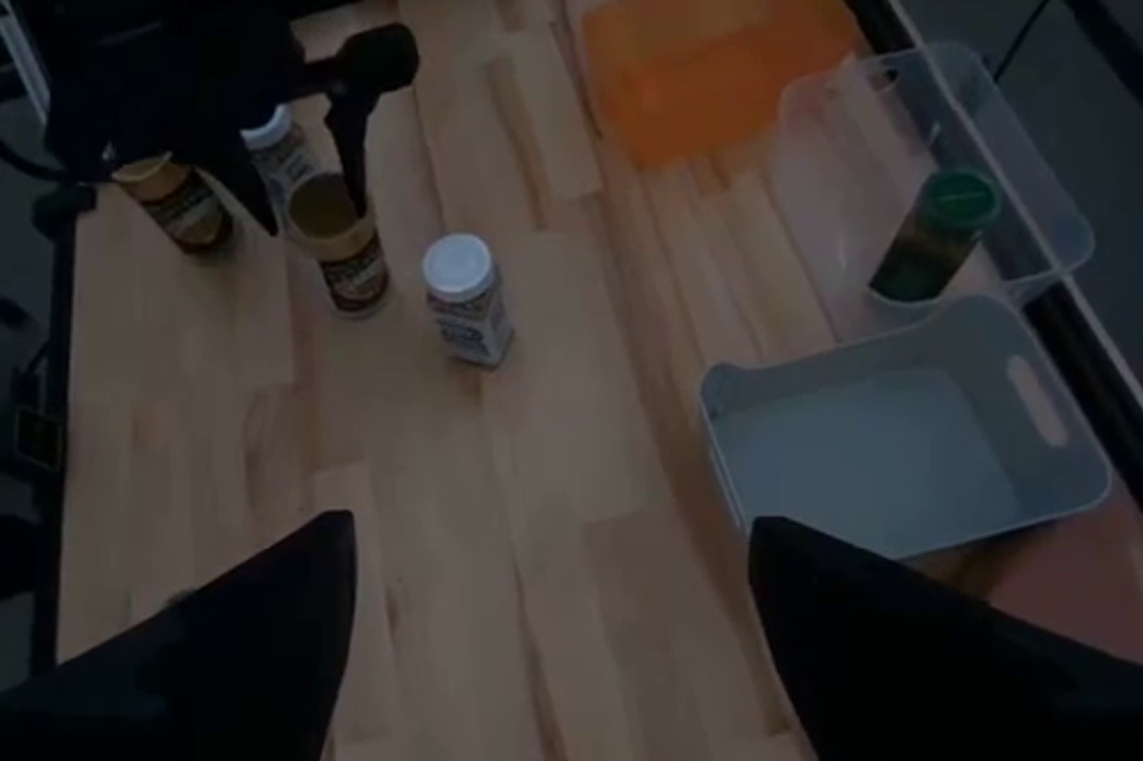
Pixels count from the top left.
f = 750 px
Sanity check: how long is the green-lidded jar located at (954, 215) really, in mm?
I'd guess 95 mm.
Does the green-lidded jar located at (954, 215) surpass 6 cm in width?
no
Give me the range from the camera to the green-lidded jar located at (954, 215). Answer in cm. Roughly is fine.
About 44 cm from the camera.
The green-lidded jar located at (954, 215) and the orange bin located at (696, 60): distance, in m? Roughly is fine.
That's roughly 0.30 m.
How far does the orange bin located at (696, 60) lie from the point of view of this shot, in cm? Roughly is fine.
Roughly 65 cm from the viewpoint.
